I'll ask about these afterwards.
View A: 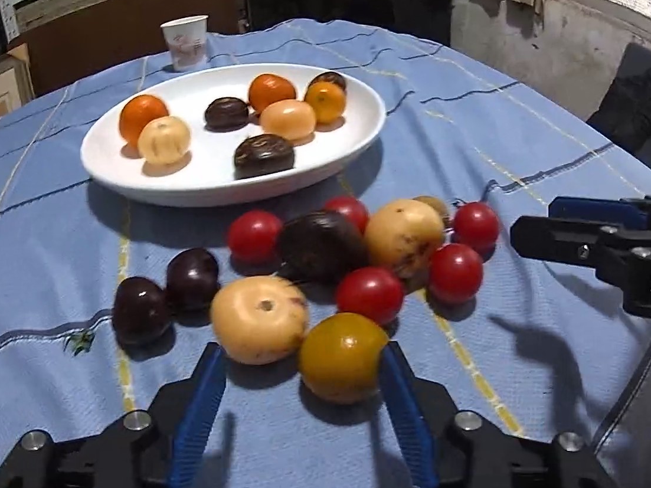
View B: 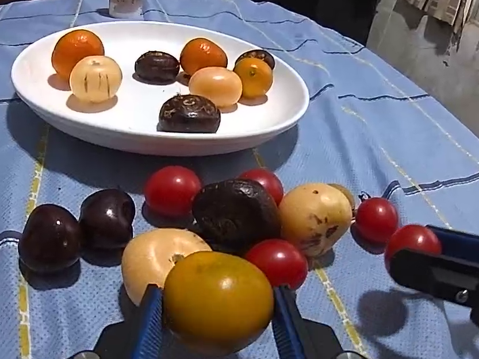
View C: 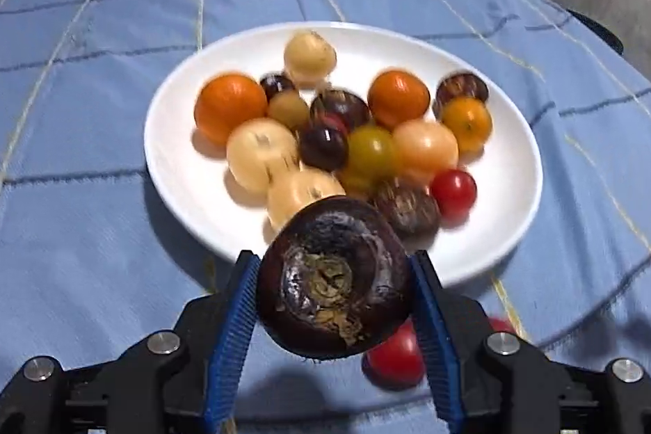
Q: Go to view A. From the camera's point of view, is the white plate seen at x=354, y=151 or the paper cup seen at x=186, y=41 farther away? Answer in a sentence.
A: The paper cup, it's more distant.
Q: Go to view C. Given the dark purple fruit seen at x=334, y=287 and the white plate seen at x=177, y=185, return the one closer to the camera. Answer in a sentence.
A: The dark purple fruit is nearer.
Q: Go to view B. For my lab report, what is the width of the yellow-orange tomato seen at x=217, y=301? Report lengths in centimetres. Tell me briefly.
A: Roughly 3.7 centimetres.
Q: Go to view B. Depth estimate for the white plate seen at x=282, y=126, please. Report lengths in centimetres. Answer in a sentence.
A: It's roughly 22.9 centimetres from the lens.
